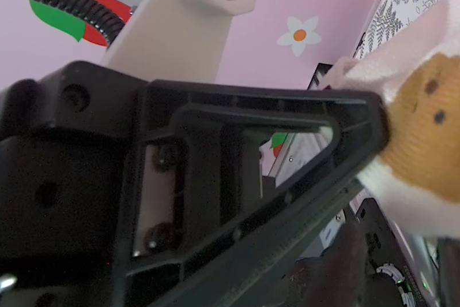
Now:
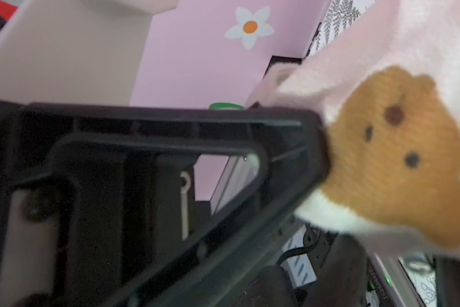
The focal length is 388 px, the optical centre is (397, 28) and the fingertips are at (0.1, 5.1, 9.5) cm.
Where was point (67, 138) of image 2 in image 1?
[185, 107]
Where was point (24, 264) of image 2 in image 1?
[154, 201]
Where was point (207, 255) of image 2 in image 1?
[292, 201]
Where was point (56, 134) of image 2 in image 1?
[175, 104]
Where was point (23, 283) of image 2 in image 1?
[154, 215]
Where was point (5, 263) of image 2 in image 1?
[143, 198]
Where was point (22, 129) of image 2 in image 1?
[149, 100]
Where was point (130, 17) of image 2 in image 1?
[217, 17]
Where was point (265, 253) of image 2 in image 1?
[333, 207]
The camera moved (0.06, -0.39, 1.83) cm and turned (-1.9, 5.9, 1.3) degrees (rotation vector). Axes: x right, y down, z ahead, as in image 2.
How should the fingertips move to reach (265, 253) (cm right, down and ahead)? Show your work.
In image 1: (333, 207)
Lens distortion: small
Without the rotation = (333, 207) rotated by (1.9, -5.9, -1.3) degrees = (296, 197)
Disparity in y = 197 − 253 = -56 px
Pixels from centre = 197 − 28 = 169 px
Depth = (focal length × move down − pixels from centre × move ahead) ÷ disparity = (388 × (-0.39) − 169 × 1.83) ÷ (-56) = (-151.32 − 309.27) ÷ (-56) = -460.59 ÷ (-56) = 8.2 cm
Right of the camera ≈ -2.8 cm
Down from the camera ≈ 4.4 cm
Offset = (right, down, depth) − fingertips = (-2.8, 4.4, 8.2) − (0.1, 5.1, 9.5) = (-2.9, -0.7, -1.3) cm
Between the fingers? maybe
